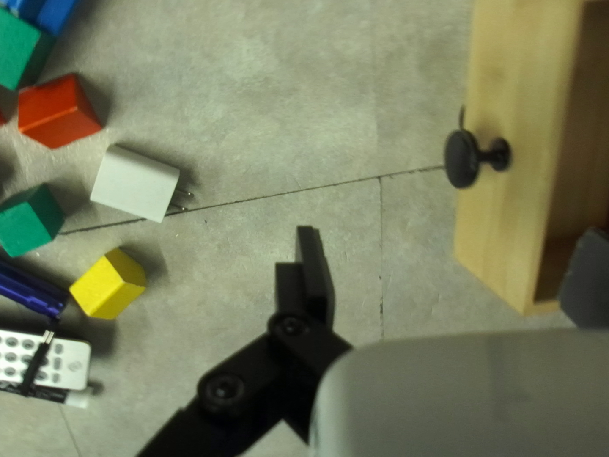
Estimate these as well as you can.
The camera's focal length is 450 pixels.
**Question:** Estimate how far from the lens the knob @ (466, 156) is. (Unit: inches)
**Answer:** The z-distance from the camera to the knob @ (466, 156) is 8.8 inches.

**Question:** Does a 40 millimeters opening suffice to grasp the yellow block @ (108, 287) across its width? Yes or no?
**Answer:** no

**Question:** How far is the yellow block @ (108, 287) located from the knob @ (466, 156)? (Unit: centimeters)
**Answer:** The knob @ (466, 156) lies at a distance from the yellow block @ (108, 287) of about 25.0 centimeters.

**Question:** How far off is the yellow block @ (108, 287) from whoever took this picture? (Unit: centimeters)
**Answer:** Looking through the camera, the yellow block @ (108, 287) is about 32.9 centimeters away.

